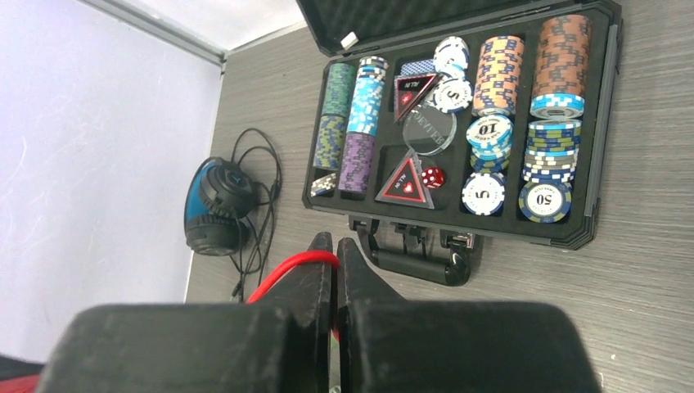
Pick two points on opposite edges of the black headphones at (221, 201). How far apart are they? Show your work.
Physical span ≈ 16.6 cm
Opposite edges: (206, 254), (233, 162)
Span in pixels = √((233 − 206)² + (254 − 162)²) = 96 px
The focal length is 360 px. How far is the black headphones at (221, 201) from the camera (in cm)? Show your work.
Distance = focal length × physical span / span in pixels = 360 × 16.6 / 96 = 62.3 cm
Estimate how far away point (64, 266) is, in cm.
66.5
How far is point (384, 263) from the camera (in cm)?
42.5
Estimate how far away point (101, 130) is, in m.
0.693
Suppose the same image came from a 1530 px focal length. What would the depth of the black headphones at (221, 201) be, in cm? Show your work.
Distance = focal length × physical span / span in pixels = 1530 × 16.6 / 96 = 264.6 cm
